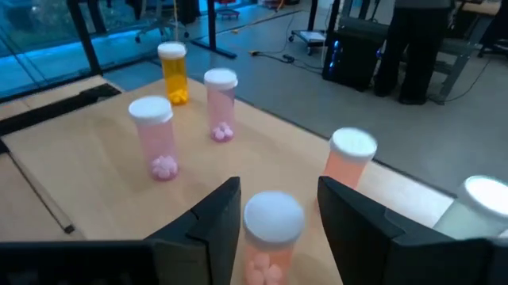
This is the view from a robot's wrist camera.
Query: The white-capped pink bottle at x=273, y=238 stays put; to reach it, must the salmon-pink bottle at x=349, y=162 move farther from the camera or closer to it?
Result: Closer
Query: Is your hand currently to the right of the salmon-pink bottle at x=349, y=162?
Result: Nope
Query: If the robot picked up the salmon-pink bottle at x=349, y=162 and carried it over to the white-capped pink bottle at x=273, y=238, would it move up or down in the image?
Result: Down
